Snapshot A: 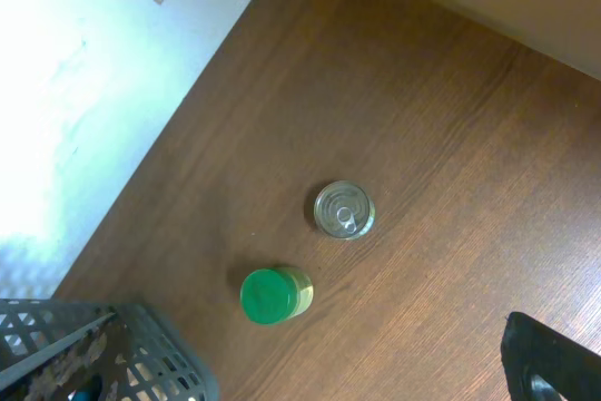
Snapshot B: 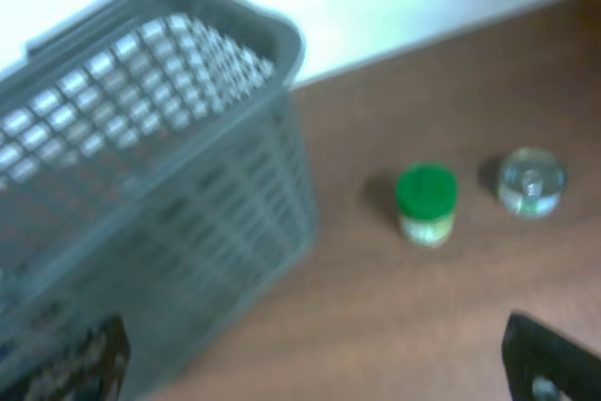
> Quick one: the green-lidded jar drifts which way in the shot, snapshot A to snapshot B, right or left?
Right.
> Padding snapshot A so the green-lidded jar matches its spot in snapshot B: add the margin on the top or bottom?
Bottom.
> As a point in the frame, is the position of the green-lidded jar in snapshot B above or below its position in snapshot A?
Above.
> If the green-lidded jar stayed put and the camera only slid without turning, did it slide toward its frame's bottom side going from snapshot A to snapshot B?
Yes.
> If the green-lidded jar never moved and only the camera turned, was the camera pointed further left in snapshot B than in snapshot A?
Yes.
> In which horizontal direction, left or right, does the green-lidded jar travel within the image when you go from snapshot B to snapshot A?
Left.
